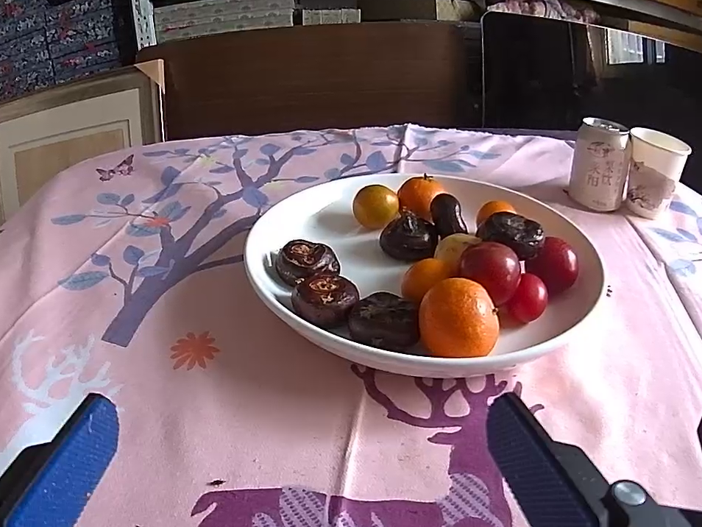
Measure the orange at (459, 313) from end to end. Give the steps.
Real size: about 4.0 cm
Edges: (459, 277), (459, 357)
Apparent size = 357 - 277 = 80 px
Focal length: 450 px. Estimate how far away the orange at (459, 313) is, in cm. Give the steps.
Depth = focal length * real size / apparent size = 450 * 4.0 / 80 = 22.5 cm
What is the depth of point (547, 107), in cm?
103.3
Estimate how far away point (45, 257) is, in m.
0.374
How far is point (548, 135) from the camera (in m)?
0.634
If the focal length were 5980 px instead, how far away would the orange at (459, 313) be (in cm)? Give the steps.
Depth = focal length * real size / apparent size = 5980 * 4.0 / 80 = 299.0 cm
